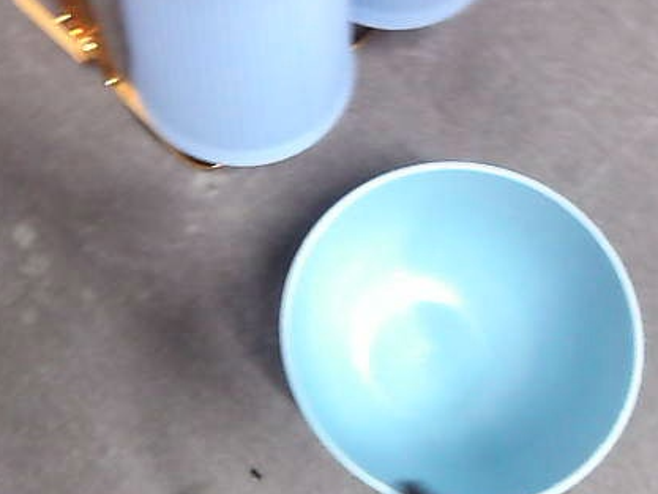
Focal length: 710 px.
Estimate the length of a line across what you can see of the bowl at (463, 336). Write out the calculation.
Real size ≈ 12.6 cm
Edge pixels: (283, 292), (640, 381)
Size in the image = √((640 − 283)² + (381 − 292)²) = 368 px
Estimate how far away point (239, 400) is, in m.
0.293
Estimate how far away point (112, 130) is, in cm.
31.9
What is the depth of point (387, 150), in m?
0.321
